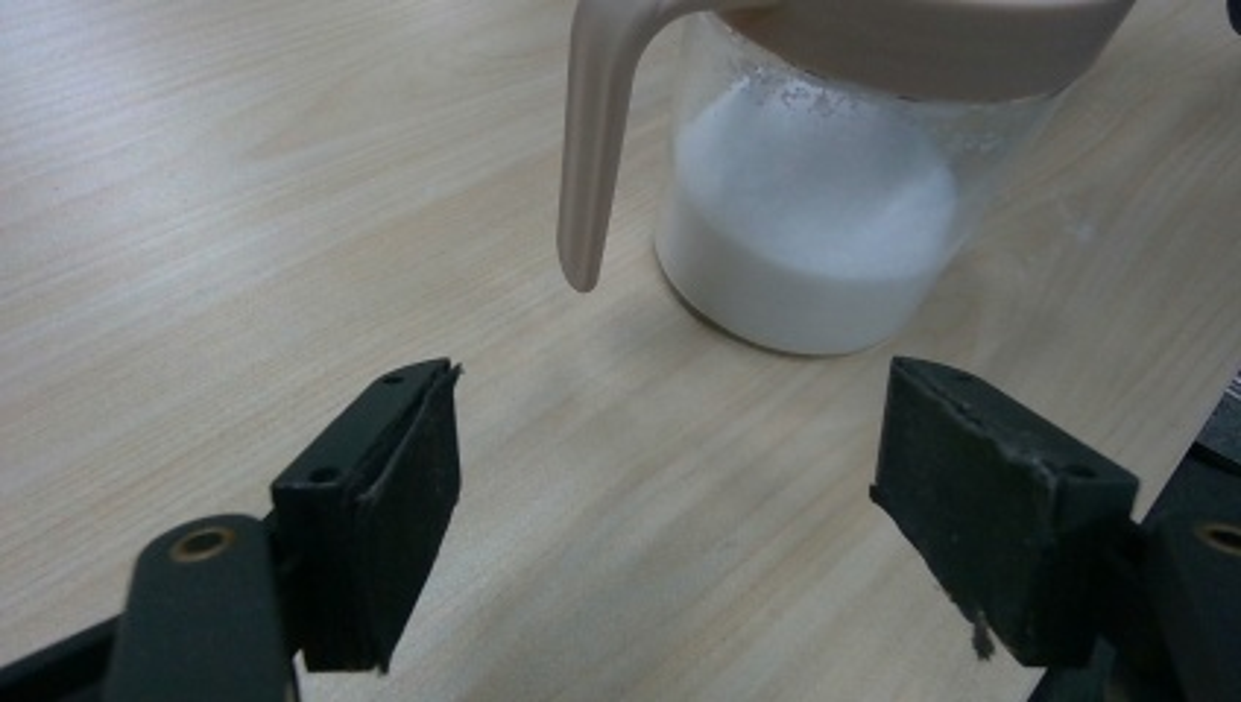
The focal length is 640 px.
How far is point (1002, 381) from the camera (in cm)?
16.8
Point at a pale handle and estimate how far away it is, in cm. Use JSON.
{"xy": [613, 42], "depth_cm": 10.2}
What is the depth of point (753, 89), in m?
0.119
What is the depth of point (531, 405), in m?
0.154
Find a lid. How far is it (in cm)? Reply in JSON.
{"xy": [929, 51], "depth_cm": 9.8}
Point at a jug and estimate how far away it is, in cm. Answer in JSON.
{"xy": [864, 106], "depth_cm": 11.0}
